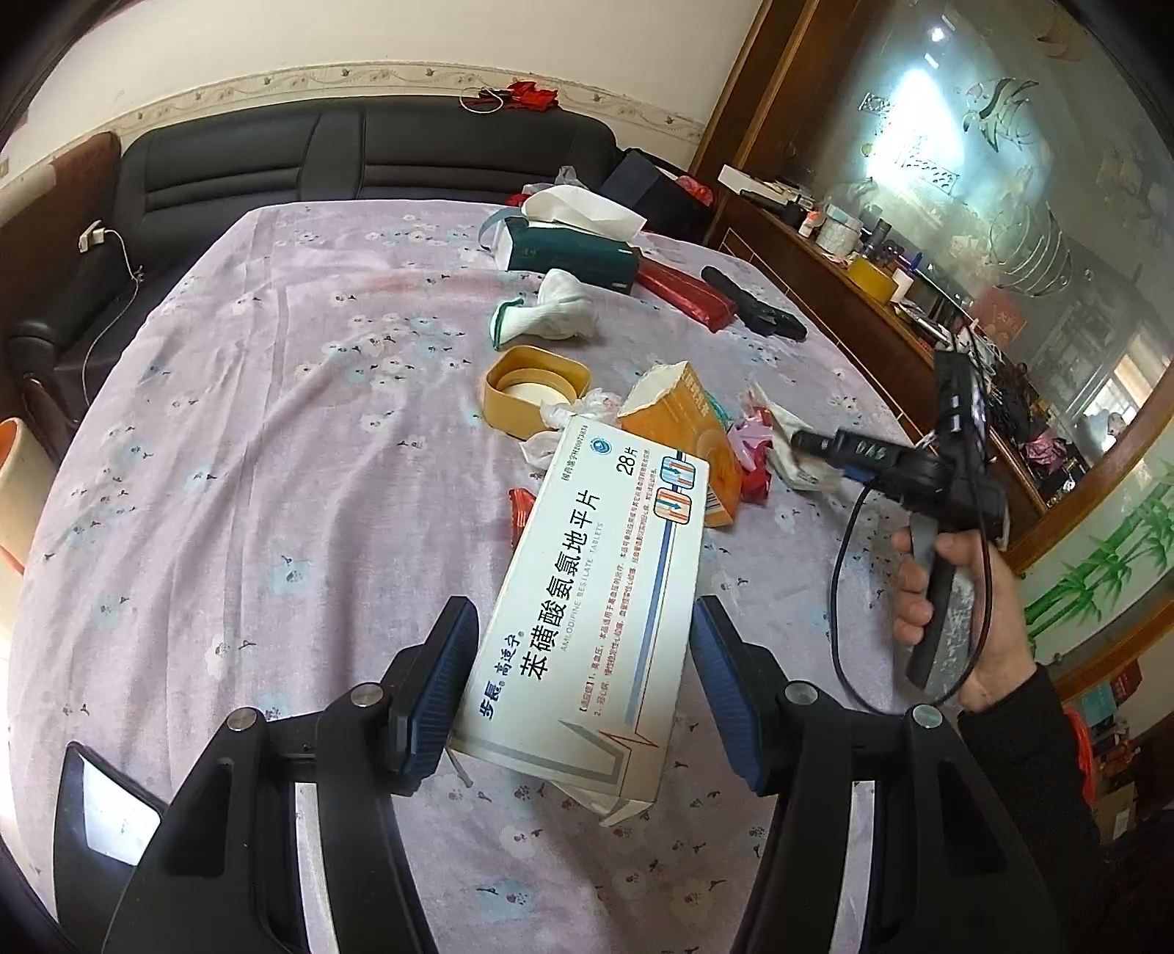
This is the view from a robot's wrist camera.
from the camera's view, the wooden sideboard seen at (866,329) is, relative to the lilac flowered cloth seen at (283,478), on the right.
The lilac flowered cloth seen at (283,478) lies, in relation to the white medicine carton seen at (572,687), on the left side of it in the image.
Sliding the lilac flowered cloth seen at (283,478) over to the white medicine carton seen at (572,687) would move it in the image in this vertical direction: down.
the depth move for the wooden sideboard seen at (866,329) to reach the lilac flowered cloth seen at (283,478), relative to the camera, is closer
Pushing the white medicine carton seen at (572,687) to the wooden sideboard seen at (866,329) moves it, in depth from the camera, farther
